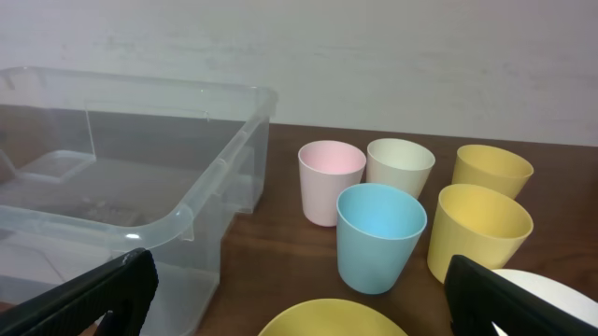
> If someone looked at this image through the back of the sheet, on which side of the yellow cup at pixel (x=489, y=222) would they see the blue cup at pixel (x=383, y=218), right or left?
Right
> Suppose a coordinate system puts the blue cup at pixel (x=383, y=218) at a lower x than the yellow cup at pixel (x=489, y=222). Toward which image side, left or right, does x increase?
Right
